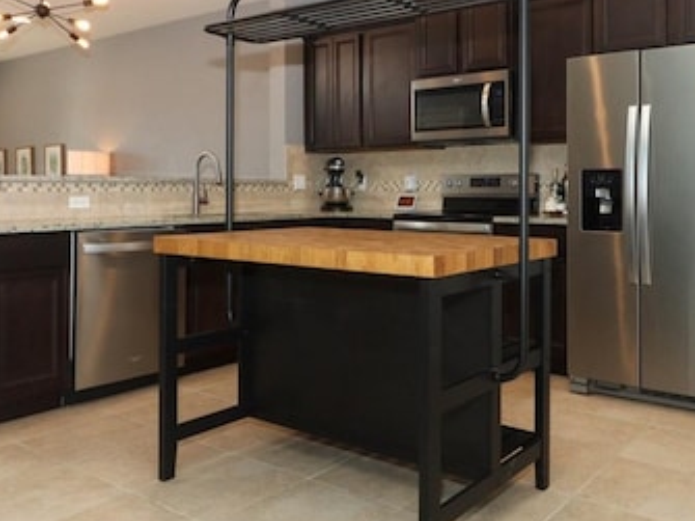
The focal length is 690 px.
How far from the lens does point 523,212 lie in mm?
2095

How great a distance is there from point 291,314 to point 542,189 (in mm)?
2385

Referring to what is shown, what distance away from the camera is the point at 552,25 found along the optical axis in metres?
4.13

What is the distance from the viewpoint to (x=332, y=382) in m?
2.72

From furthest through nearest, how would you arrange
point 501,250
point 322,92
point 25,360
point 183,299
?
point 322,92 > point 183,299 > point 25,360 > point 501,250

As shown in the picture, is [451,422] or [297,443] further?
[297,443]

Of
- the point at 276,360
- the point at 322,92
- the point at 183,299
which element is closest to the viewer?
the point at 276,360

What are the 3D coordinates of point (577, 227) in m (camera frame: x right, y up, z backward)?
(1.23, 0.18, -3.57)

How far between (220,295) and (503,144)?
83.9 inches

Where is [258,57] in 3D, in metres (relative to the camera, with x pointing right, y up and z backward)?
(-0.74, 1.72, -5.81)

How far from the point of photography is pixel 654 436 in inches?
117

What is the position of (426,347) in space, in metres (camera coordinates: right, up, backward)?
(0.22, -0.24, -1.92)

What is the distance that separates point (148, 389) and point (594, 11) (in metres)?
3.26

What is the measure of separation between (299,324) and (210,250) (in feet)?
1.79

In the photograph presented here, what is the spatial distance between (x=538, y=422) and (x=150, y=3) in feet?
17.9

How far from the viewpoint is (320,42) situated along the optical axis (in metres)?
5.51

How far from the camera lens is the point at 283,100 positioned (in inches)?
220

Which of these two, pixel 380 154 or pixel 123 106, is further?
pixel 123 106

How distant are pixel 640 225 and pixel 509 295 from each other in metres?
0.92

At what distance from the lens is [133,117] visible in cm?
746

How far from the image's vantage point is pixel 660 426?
3.10 m

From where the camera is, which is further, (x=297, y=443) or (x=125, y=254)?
(x=125, y=254)

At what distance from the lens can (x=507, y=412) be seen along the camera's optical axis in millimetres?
3355
